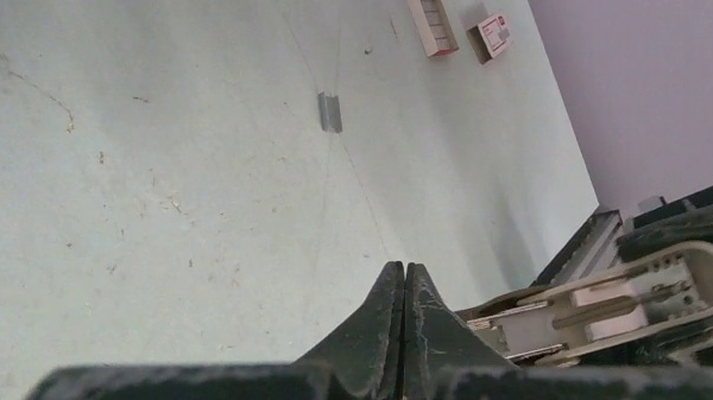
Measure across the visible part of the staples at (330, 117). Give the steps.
True span ≈ 2.7 cm
Opposite edges: (327, 94), (332, 132)
Apparent span = sqrt((332 - 327)^2 + (132 - 94)^2) = 38 px
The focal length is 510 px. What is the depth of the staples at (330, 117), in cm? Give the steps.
Distance from the camera = focal length * true span / apparent span = 510 * 2.7 / 38 = 36.2 cm
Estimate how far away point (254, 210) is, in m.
0.285
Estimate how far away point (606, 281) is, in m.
0.157
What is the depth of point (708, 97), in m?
0.633
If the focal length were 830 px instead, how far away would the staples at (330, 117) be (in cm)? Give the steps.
Distance from the camera = focal length * true span / apparent span = 830 * 2.7 / 38 = 59.0 cm
